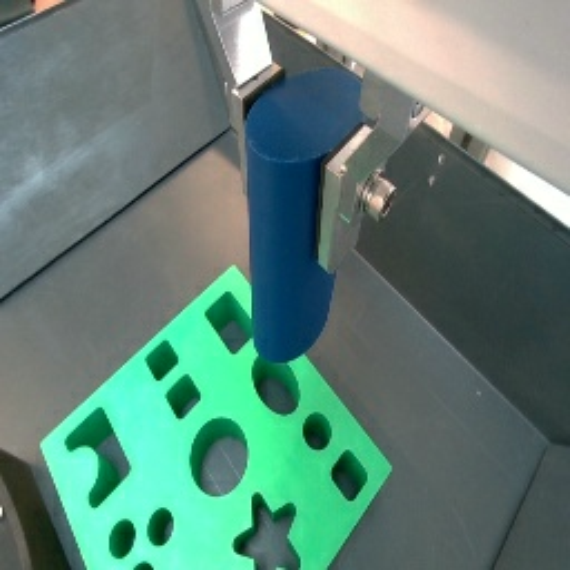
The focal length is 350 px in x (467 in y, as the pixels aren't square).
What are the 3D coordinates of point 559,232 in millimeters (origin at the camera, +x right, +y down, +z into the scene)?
(238, -33, 291)

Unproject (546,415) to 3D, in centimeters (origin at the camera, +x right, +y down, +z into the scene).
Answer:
(27.9, 10.2, 35.8)

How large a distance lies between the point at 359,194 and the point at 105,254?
17.34 inches

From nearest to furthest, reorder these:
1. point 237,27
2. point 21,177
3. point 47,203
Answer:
point 237,27 < point 21,177 < point 47,203

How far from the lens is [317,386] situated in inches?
13.41

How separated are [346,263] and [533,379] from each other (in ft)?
0.740

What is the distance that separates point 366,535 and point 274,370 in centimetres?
14.8

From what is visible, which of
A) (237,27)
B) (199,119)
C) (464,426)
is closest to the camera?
(237,27)

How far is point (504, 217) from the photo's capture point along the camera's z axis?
31.8cm

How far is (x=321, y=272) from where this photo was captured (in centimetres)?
15.2

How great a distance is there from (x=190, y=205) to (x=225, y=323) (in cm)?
16.3

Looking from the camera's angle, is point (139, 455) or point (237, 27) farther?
point (139, 455)

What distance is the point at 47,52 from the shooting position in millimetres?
374

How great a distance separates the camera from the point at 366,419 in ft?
1.235

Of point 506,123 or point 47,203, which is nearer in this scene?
point 506,123

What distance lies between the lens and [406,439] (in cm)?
36.8

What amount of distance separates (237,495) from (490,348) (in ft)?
0.960

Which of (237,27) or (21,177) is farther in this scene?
(21,177)

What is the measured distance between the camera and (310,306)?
6.32 inches

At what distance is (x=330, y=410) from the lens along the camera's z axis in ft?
1.083

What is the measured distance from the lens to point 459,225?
1.161ft

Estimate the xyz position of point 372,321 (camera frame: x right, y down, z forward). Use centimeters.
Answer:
(11.6, 3.4, 42.8)

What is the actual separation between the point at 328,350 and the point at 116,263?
0.954 feet
